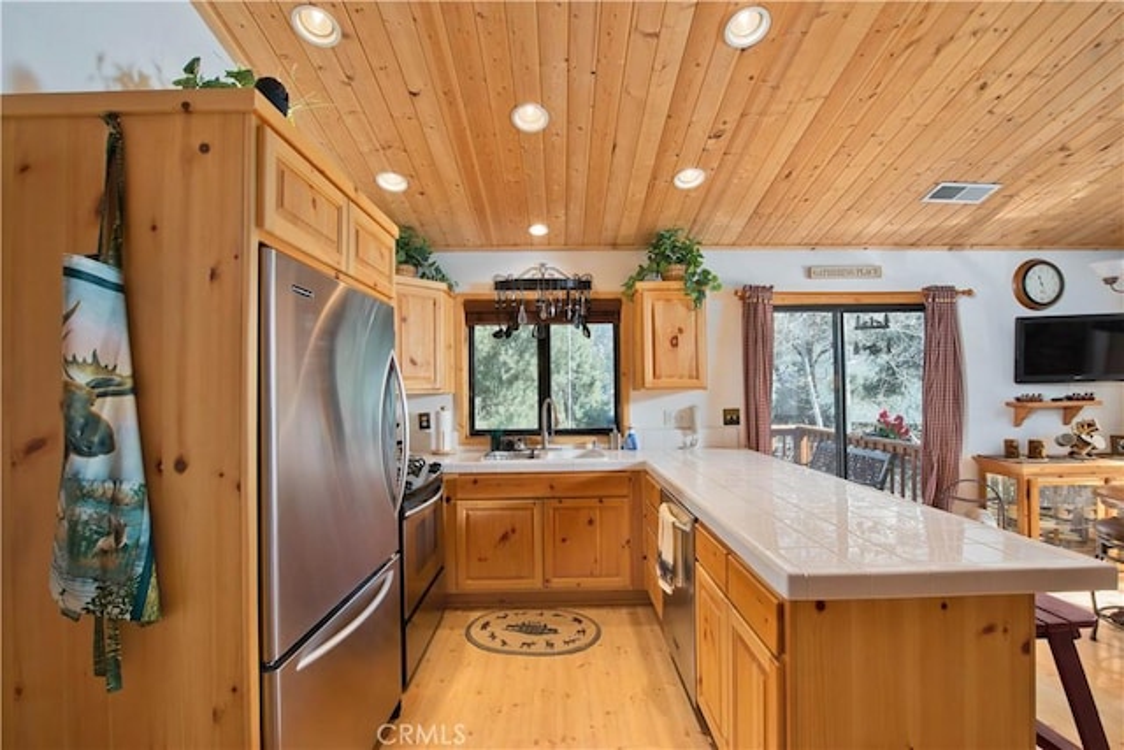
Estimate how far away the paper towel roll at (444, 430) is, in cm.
359.0
